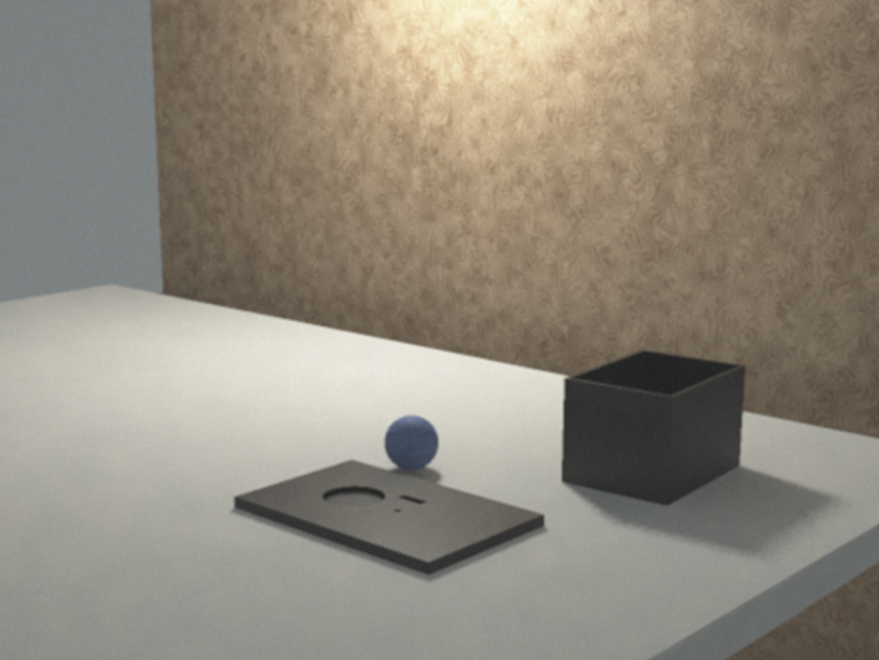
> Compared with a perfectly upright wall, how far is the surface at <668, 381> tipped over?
approximately 0 deg
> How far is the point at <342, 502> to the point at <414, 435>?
approximately 9.3 centimetres
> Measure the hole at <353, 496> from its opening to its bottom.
approximately 0.5 centimetres
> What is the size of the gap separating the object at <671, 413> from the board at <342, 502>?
approximately 8.5 centimetres
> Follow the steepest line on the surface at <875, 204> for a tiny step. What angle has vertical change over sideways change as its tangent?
approximately 90 deg
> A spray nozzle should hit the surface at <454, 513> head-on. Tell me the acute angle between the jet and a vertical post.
approximately 0 deg
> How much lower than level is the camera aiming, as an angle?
approximately 12 deg
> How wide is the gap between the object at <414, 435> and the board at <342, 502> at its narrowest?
approximately 1.4 centimetres
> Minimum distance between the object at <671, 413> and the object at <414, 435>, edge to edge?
approximately 9.7 centimetres
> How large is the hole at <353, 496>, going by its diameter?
approximately 4.6 centimetres
